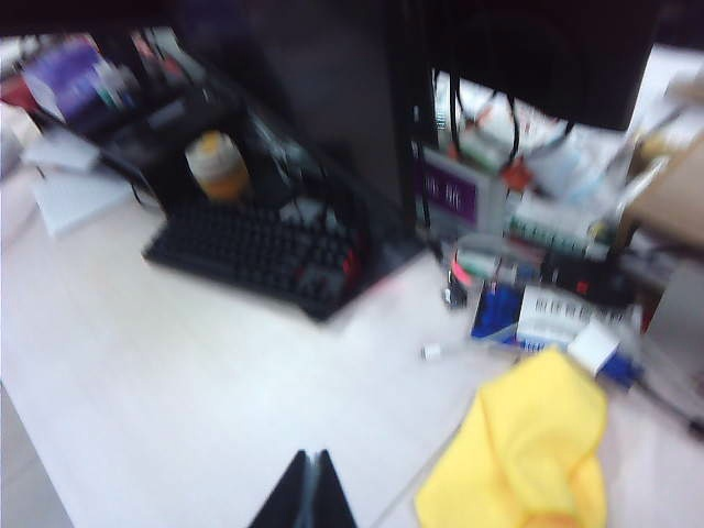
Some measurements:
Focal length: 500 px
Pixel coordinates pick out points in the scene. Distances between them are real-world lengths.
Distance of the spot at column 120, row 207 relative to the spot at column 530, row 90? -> 75.8 cm
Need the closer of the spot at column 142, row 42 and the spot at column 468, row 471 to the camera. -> The spot at column 468, row 471
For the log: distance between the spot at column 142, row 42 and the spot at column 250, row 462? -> 93.6 cm
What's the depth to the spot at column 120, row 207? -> 95.8 cm
